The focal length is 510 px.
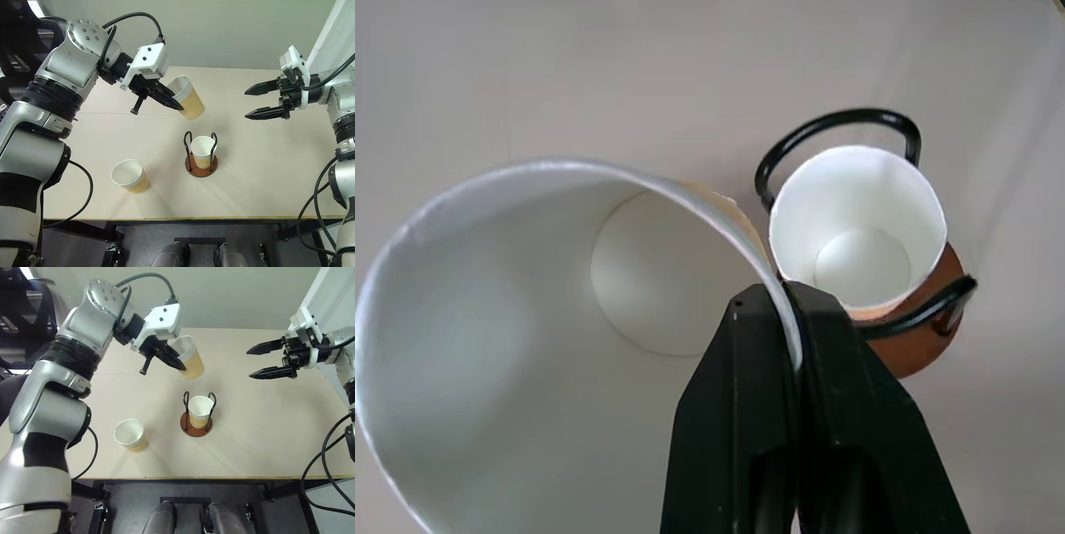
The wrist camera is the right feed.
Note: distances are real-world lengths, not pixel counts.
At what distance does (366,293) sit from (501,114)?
394 millimetres

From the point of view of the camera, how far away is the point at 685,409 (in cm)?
6.5

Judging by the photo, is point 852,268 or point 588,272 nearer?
point 588,272

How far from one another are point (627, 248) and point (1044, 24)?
0.32 metres

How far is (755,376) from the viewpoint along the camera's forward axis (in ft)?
0.22

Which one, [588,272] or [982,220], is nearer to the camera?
[588,272]

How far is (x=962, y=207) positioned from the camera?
296 mm

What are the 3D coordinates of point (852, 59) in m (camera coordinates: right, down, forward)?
(0.098, -0.143, 0.345)

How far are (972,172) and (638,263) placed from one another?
0.23 m

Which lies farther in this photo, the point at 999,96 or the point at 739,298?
the point at 999,96

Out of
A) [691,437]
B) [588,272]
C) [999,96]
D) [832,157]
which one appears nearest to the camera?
[691,437]

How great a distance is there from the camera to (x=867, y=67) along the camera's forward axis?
1.116 ft

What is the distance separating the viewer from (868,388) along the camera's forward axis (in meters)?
0.07

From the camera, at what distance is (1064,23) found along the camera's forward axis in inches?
11.93

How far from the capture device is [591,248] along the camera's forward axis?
15.5 centimetres

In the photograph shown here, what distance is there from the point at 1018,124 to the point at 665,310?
0.26 meters

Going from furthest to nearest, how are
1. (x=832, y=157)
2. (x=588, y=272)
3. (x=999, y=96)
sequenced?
(x=999, y=96)
(x=832, y=157)
(x=588, y=272)

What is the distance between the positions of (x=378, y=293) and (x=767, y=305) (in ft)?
0.19

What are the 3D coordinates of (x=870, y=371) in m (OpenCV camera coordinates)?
(0.021, 0.014, 0.067)

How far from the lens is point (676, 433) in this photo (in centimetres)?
6.3

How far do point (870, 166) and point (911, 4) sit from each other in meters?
0.19

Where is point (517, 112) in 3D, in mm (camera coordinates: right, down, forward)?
(-159, -127, 421)

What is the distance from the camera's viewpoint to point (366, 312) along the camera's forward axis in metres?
0.08
